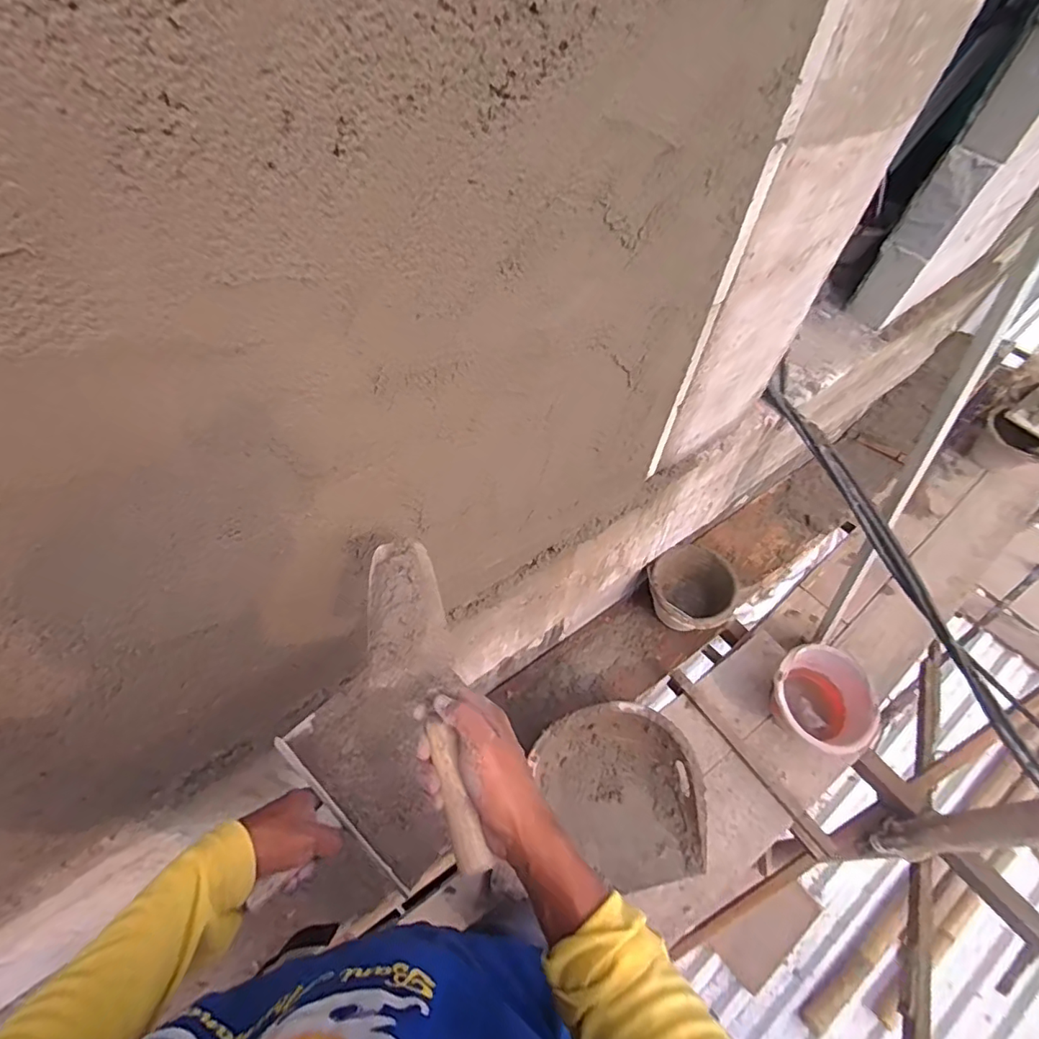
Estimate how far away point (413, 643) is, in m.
0.467
